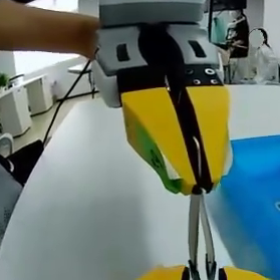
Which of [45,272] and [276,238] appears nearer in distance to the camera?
[276,238]

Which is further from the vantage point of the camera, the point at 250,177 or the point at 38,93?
the point at 38,93

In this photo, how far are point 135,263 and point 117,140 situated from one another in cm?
25.3

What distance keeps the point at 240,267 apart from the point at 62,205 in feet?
0.678

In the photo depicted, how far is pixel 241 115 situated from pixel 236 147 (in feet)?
0.856

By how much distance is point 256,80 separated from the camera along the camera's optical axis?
5.989 feet

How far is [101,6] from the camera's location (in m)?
0.129

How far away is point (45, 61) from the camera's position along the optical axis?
4030 mm

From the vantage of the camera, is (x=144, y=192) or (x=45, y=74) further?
(x=45, y=74)

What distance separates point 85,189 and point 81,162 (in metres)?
0.076

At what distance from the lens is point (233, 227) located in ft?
0.561

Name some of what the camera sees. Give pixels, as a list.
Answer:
- tweezers (203,239)

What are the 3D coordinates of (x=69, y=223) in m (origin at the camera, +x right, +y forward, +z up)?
(-0.082, 0.212, -0.085)

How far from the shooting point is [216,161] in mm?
77

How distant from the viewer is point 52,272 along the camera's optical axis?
0.512 ft

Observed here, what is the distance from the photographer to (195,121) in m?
0.088

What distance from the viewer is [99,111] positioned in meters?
0.575

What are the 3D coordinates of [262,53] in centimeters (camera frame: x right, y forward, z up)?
(113.5, 175.0, 92.2)
